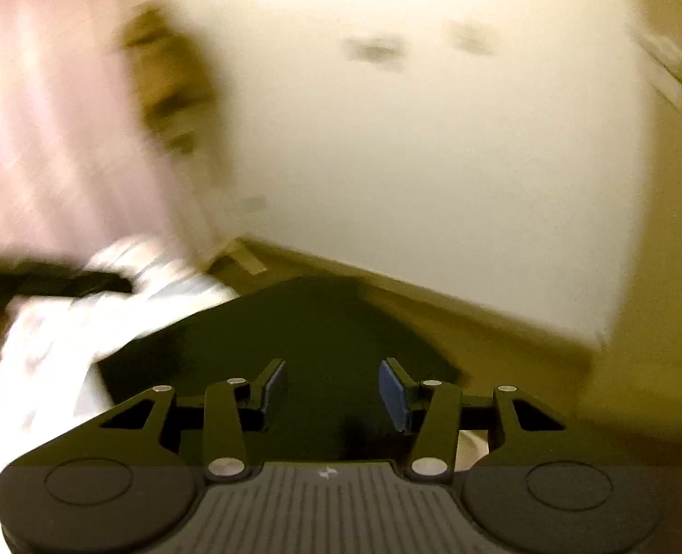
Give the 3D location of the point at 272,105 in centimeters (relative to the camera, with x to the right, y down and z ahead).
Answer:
(-32.5, -83.7, 149.9)

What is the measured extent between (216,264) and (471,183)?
1687 millimetres

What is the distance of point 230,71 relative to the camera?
1.531 m

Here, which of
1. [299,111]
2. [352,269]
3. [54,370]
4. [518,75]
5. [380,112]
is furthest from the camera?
[352,269]

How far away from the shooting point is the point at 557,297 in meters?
1.071

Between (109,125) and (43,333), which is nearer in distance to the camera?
(43,333)

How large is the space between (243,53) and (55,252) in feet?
4.700

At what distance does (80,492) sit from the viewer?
0.037m

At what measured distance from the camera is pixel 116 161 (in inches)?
60.18

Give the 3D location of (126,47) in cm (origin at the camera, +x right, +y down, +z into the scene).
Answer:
(-111.9, -123.6, 124.1)

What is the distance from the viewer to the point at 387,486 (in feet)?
0.166

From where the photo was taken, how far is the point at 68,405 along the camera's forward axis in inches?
16.16

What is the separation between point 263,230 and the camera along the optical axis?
2105 mm

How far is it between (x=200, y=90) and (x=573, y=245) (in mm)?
1826

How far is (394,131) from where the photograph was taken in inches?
46.61

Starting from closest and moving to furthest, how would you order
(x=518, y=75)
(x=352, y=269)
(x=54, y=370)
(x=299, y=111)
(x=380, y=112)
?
1. (x=54, y=370)
2. (x=518, y=75)
3. (x=380, y=112)
4. (x=299, y=111)
5. (x=352, y=269)

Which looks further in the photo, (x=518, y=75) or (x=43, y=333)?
(x=518, y=75)

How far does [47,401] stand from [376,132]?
1314 millimetres

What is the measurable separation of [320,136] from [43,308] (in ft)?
4.261

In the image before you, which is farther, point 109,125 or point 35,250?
point 109,125

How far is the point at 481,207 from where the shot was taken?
1.120 metres

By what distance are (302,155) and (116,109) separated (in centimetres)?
110.9

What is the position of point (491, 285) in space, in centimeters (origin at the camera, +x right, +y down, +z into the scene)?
(59.2, 3.1, 125.4)
